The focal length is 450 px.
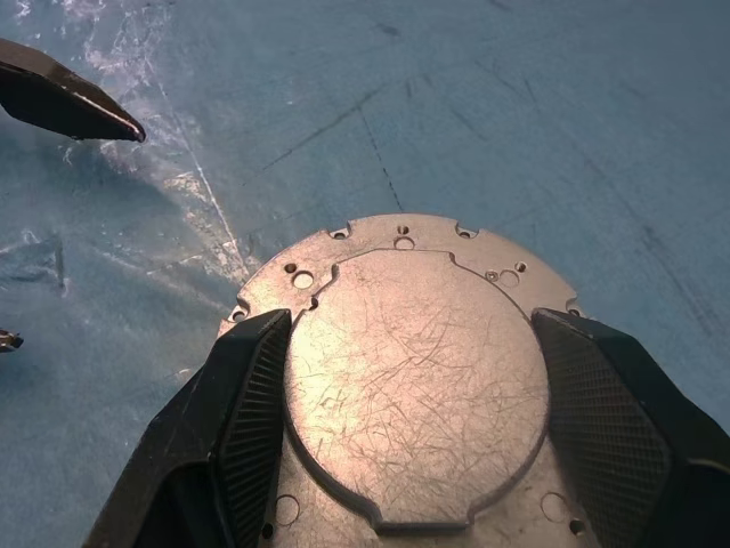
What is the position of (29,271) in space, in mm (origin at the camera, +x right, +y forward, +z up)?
(-116, 155, 2)

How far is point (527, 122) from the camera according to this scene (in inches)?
8.21

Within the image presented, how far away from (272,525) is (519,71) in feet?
0.75

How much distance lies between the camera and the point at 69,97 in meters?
0.16

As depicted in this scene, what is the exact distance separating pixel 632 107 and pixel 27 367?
0.28 meters

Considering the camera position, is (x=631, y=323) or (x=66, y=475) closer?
(x=66, y=475)

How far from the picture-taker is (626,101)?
0.730 feet

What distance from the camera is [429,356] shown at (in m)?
0.10

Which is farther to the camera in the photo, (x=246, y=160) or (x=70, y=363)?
(x=246, y=160)

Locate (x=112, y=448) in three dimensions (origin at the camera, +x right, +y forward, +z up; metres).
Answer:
(-0.073, 0.130, -0.051)

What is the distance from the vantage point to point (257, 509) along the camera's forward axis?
3.00 inches

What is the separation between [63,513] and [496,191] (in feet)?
0.60

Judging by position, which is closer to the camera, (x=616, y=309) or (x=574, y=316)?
(x=574, y=316)

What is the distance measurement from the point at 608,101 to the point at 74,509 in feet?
0.89

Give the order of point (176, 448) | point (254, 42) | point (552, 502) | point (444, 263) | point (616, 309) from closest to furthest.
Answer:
point (176, 448)
point (552, 502)
point (444, 263)
point (616, 309)
point (254, 42)

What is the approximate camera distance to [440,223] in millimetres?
124

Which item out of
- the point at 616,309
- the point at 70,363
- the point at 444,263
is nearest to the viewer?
the point at 444,263

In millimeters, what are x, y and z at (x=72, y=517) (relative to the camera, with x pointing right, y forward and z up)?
(-79, 121, -66)

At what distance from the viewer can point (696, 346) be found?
0.528ft

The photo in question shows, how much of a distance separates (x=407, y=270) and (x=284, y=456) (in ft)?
0.16

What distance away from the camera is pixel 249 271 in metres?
0.16

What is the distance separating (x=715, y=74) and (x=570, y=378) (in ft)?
0.82

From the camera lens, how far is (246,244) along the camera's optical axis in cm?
16.5
